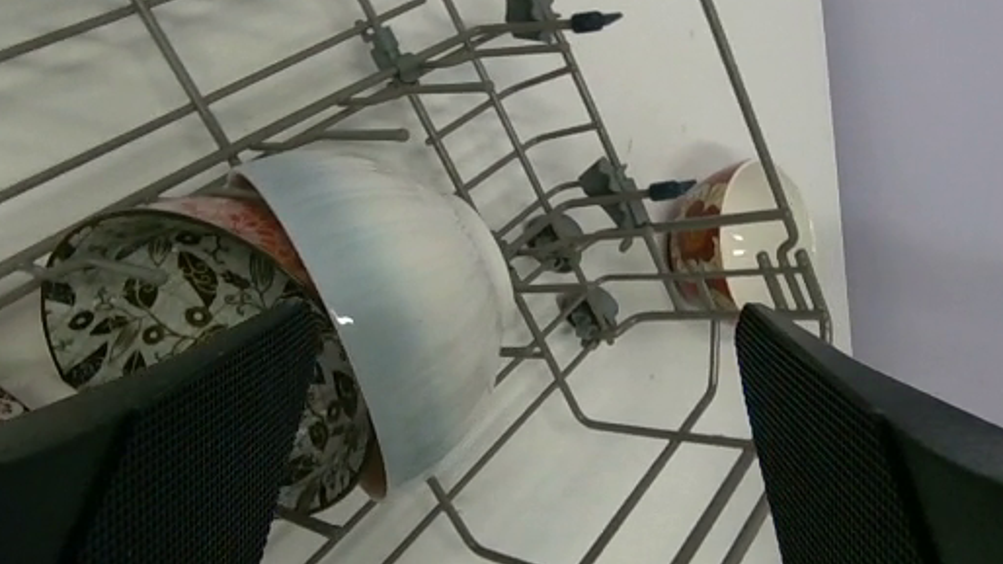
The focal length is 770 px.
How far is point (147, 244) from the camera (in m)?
0.256
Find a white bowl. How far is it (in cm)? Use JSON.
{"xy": [406, 268], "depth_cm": 21.1}
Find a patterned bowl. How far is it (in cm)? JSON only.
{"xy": [147, 280], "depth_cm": 26.7}
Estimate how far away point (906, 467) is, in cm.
7.8
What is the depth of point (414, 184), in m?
0.242
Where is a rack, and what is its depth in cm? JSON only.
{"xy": [553, 225], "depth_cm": 40.5}
